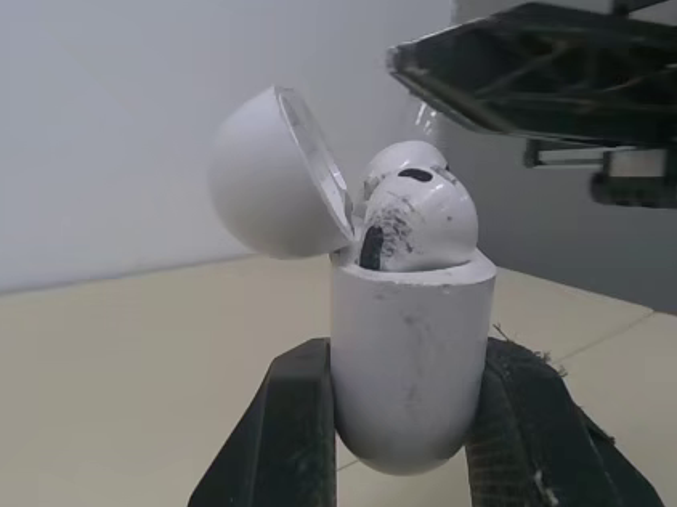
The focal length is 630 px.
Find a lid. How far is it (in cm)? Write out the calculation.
Pixel: (279, 199)
Edge pixels: (239, 110), (309, 256)
Span in pixels = sqrt((309 - 239)^2 + (256 - 110)^2) = 162 px
Real span ≈ 1.9 cm
Distance from the camera = focal length * real span / span in pixels = 630 * 1.9 / 162 = 7.4 cm
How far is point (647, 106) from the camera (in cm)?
13.9
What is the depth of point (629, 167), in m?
0.164
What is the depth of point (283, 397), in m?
0.077
